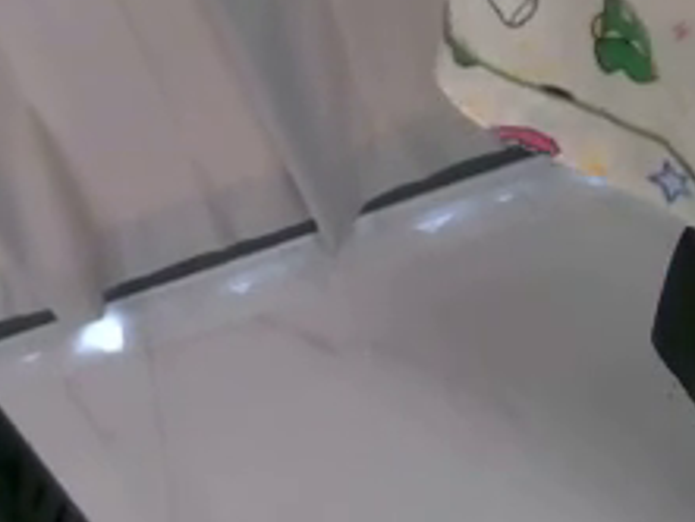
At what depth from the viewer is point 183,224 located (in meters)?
1.447

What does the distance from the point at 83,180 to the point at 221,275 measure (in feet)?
0.819

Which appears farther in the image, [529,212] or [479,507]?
[529,212]

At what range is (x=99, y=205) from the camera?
1.384 m

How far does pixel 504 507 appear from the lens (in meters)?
1.181

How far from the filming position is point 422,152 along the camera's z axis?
147.5 cm

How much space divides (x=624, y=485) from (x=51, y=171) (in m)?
0.789

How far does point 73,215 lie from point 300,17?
0.406m

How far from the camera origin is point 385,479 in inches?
48.33

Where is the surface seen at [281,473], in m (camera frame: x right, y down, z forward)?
(-0.083, 0.261, 1.257)

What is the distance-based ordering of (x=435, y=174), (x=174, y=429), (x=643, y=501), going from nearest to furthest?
(x=643, y=501) < (x=174, y=429) < (x=435, y=174)

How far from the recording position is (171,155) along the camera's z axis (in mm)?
1360

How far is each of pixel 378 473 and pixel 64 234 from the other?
0.528 meters

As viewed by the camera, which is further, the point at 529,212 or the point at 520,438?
the point at 529,212

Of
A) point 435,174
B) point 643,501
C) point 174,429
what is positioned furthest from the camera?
point 435,174

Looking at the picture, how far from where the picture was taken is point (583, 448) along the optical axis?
121.2 cm

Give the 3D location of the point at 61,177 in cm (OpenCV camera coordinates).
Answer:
(-37.9, -11.1, 132.5)

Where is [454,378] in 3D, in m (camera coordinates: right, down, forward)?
(0.127, 0.146, 1.299)

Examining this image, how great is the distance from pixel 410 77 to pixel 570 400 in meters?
0.467

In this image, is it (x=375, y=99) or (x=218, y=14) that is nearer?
(x=218, y=14)

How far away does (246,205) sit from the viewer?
1451mm

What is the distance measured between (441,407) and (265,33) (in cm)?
50.3

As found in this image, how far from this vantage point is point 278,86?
130.7 cm
